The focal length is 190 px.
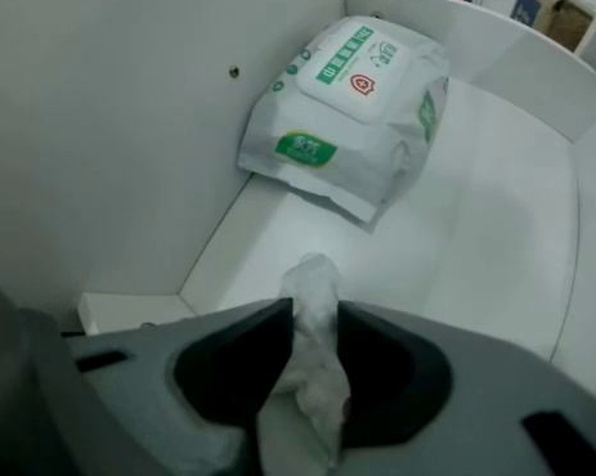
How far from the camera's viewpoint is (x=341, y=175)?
10.7cm

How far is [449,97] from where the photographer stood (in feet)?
0.36

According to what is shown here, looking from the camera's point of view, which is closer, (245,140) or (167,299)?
(245,140)

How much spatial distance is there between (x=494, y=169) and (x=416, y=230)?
0.276 ft

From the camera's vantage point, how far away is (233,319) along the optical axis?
0.262 feet

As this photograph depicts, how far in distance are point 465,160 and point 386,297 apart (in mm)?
119

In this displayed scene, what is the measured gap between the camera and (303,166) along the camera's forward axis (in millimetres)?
115

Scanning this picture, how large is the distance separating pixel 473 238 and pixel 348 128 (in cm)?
11.3

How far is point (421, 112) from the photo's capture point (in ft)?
0.28

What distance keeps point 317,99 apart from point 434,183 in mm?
100

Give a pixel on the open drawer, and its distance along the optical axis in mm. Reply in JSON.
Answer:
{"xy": [502, 227], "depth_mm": 95}

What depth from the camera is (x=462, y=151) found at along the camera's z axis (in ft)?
0.35

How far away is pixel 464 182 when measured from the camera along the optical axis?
4.20 inches

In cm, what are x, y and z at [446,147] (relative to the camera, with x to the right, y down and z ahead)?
(11.2, -6.7, 11.2)

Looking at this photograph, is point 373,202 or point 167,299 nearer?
point 373,202

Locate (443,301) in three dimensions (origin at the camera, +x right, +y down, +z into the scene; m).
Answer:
(0.095, 0.046, 0.108)

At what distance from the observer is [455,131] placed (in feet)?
0.36

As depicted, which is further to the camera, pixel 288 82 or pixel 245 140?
pixel 245 140
